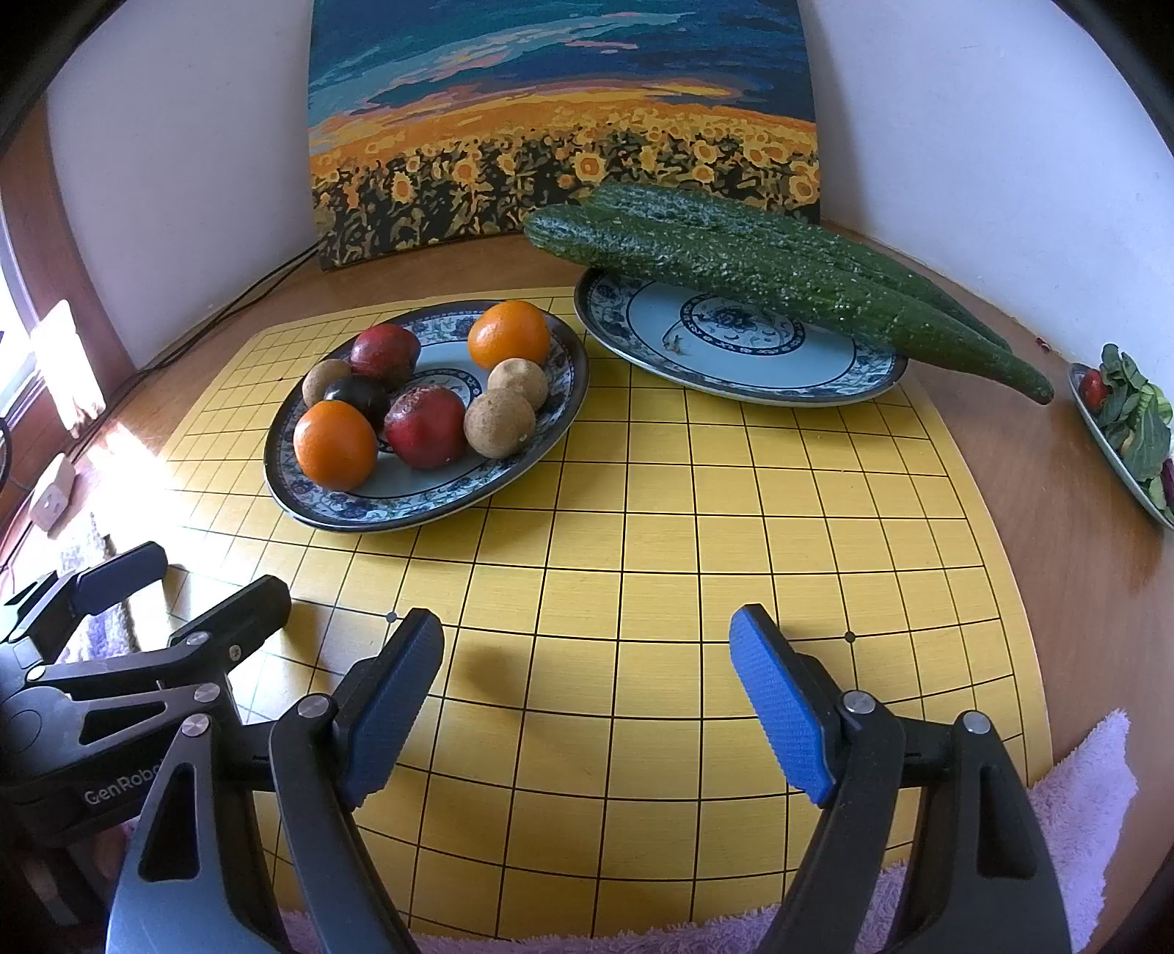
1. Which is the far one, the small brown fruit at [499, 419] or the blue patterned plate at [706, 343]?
the blue patterned plate
